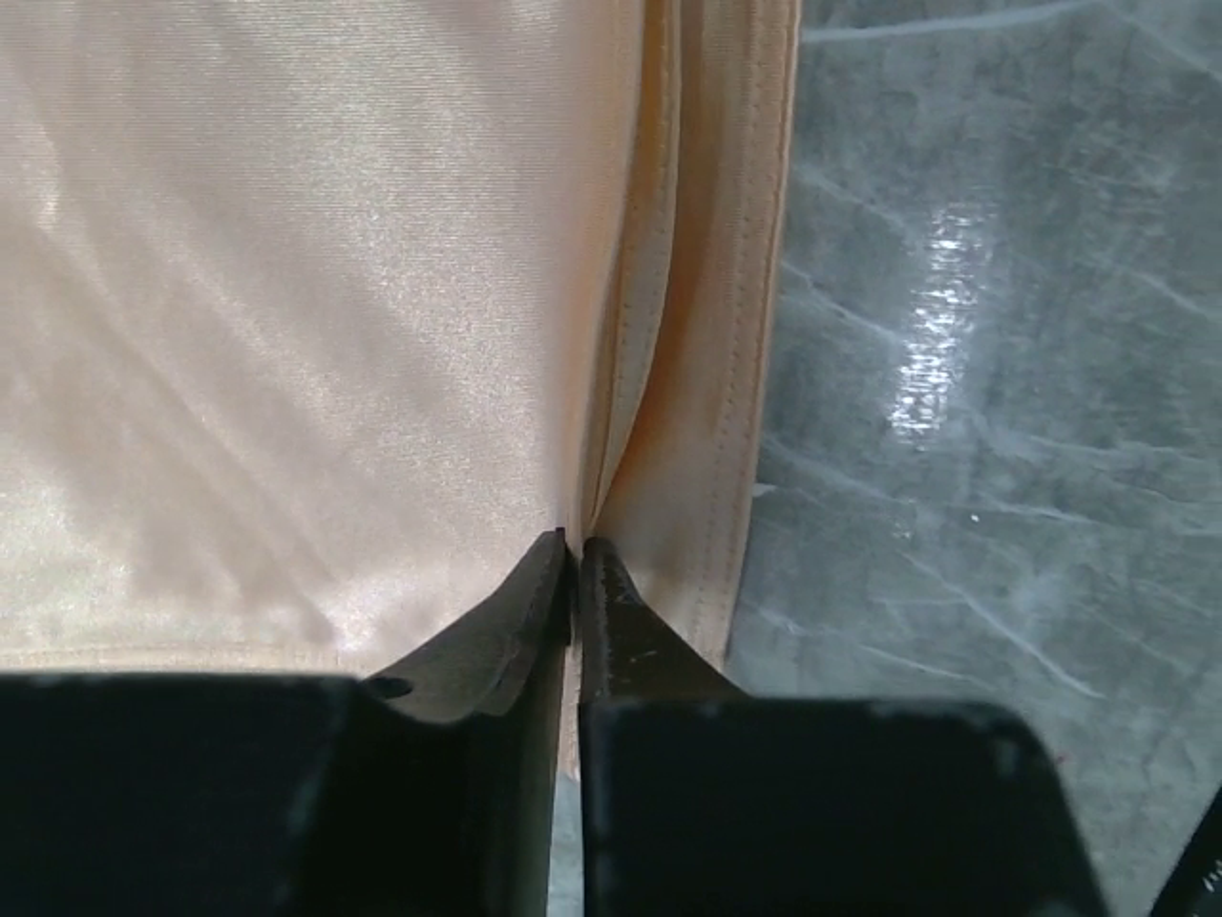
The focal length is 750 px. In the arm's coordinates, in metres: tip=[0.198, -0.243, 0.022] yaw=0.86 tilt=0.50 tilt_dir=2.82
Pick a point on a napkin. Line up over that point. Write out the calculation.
Napkin: at (287, 325)
Going straight down, the gripper lands at: (590, 528)
Offset right in the image: about -0.066 m
Offset up in the image: about 0.040 m
Image right, in the arm's axes = (cos(yaw), sin(yaw)) = (cos(0.86), sin(0.86)) = (0.652, 0.758)
Image up, in the arm's axes = (-sin(yaw), cos(yaw)) = (-0.758, 0.652)
Move = offset right * image right + offset up * image up = -0.066 * (0.652, 0.758) + 0.040 * (-0.758, 0.652) = (-0.073, -0.024) m
Goal = tip + move = (0.198, -0.243) + (-0.073, -0.024) = (0.125, -0.267) m
Length of the move = sqrt((-0.073)^2 + (-0.024)^2) = 0.077 m
Lined up already (within 0.02 m)? 0.077 >= 0.02, so no
